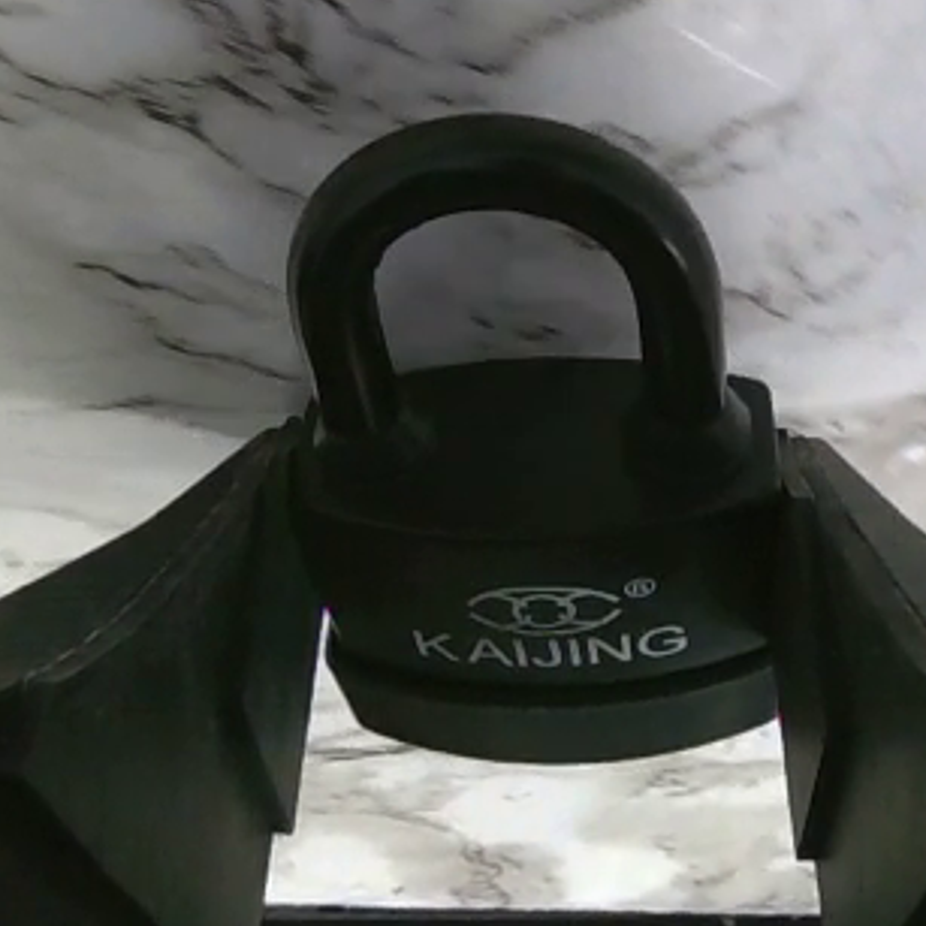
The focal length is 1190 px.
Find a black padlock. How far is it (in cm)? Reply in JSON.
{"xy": [535, 535], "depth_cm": 11.7}
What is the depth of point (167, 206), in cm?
12.5
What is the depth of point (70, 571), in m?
0.096
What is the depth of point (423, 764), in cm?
22.7
